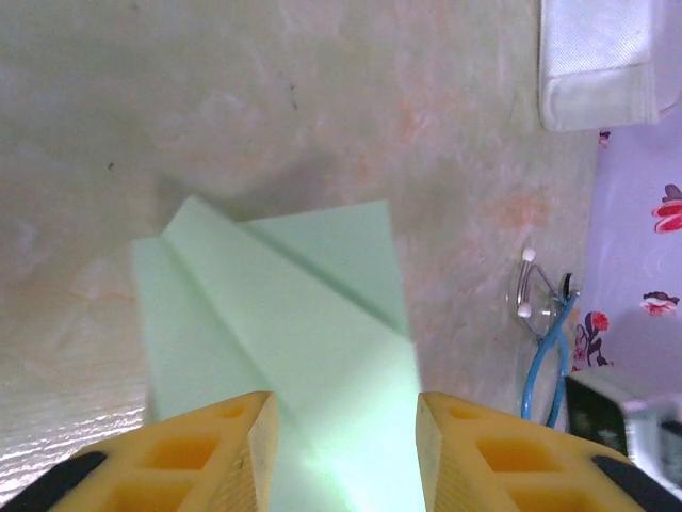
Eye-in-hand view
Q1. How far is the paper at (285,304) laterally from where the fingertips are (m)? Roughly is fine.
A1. The side-to-side move that centers the gripper on the paper at (285,304) is 0.02 meters to the left.

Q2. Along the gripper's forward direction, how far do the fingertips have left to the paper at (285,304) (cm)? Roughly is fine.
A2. Along the gripper's pointing direction, the paper at (285,304) lies ahead of the fingertips by 5 centimeters.

